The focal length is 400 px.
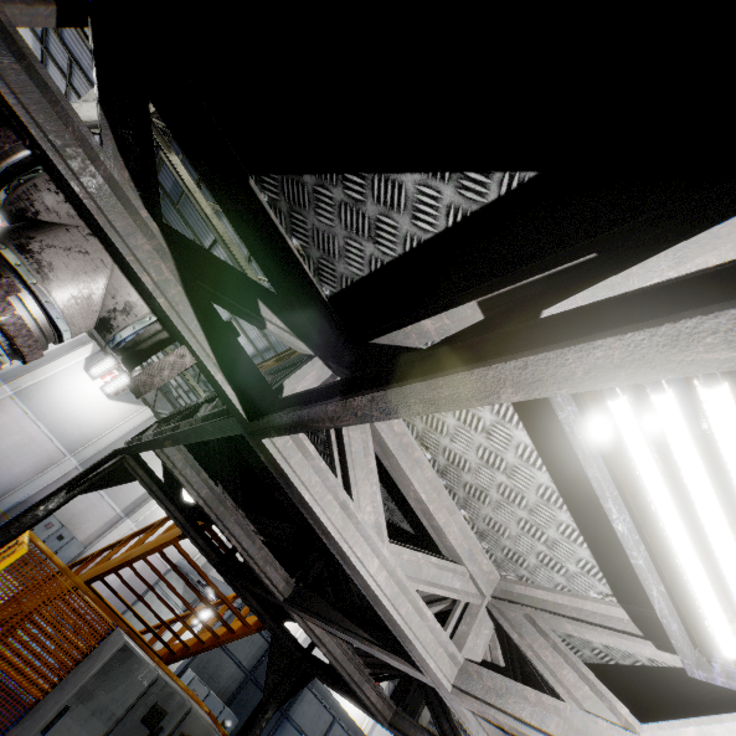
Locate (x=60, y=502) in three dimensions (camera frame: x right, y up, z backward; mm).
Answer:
(-3373, -1476, -4355)

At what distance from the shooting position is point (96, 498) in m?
18.9

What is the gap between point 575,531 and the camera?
2116 mm

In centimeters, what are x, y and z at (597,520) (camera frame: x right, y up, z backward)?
(117, -78, -198)

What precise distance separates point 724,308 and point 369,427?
187 centimetres

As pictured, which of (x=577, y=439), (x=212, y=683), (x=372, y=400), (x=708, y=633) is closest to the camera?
(x=372, y=400)

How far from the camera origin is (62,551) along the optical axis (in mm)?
17218

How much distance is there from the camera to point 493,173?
1.42 metres

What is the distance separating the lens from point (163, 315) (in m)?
1.76

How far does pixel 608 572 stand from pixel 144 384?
2574 millimetres

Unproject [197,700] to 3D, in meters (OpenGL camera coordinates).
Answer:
(-2.66, -5.22, -6.12)

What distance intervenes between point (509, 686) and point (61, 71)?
16.3 m

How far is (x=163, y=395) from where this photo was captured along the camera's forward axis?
21626mm

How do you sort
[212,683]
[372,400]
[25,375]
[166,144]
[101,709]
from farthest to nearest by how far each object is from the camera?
[25,375], [212,683], [166,144], [101,709], [372,400]

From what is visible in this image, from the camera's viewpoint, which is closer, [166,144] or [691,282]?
[691,282]

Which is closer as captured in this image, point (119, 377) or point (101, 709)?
point (101, 709)

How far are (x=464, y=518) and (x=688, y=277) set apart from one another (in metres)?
2.27

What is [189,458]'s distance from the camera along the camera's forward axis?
3.56 meters

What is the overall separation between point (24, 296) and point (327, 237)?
1.28 m

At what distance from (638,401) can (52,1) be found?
8.90 ft

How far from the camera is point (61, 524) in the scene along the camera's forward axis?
1739 cm

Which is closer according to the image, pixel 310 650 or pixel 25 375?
pixel 310 650

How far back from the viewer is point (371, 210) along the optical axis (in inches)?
70.9
